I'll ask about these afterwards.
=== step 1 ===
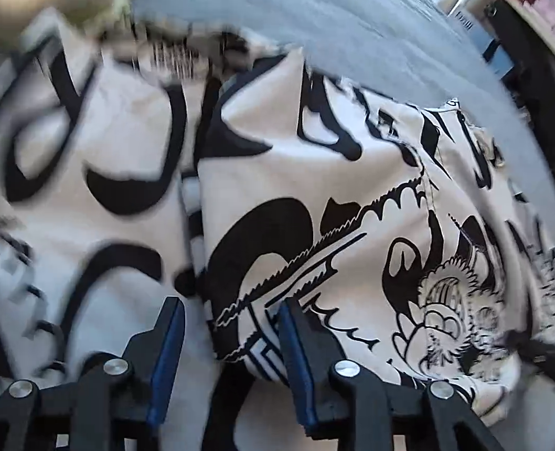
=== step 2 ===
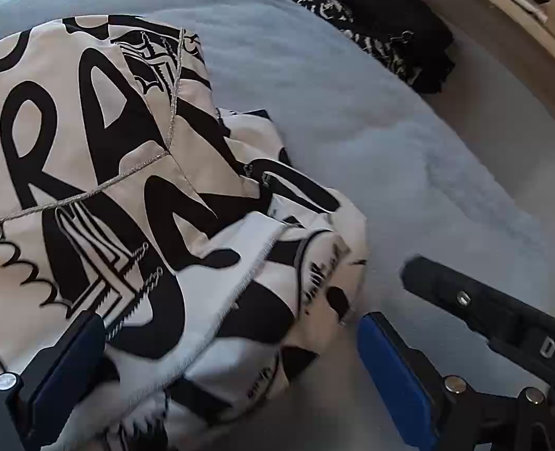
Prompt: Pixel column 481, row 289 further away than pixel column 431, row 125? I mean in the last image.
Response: nope

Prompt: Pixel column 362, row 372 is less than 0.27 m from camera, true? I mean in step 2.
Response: yep

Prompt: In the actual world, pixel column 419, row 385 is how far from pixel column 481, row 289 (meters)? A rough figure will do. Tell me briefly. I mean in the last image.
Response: Looks like 0.10 m.

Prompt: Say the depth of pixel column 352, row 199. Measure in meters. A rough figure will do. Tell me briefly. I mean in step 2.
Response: Depth: 0.26 m.

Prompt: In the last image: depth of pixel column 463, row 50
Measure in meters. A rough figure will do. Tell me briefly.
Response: The depth is 0.82 m.

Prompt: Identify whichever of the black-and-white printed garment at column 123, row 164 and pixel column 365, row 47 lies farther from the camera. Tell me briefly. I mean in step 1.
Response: Pixel column 365, row 47 is the more distant one.

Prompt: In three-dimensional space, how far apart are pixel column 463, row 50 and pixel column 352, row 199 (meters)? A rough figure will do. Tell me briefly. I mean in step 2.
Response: They're about 0.96 m apart.

